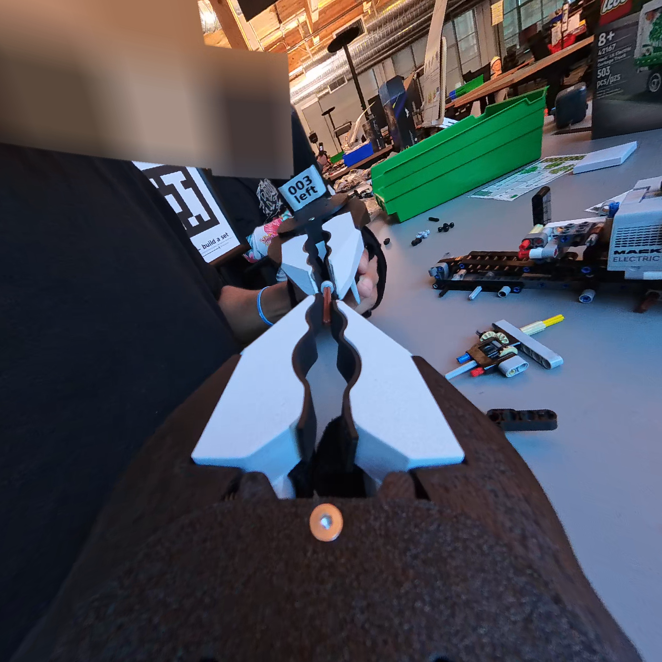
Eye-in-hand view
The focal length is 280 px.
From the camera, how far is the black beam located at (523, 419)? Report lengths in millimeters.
144
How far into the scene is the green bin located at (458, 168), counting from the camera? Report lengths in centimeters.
50.6
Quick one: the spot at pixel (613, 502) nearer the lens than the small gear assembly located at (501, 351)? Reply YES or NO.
YES
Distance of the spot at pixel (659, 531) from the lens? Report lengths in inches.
4.2
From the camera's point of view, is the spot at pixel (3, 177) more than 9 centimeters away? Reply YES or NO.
YES
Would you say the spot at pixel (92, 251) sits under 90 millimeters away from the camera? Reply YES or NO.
NO
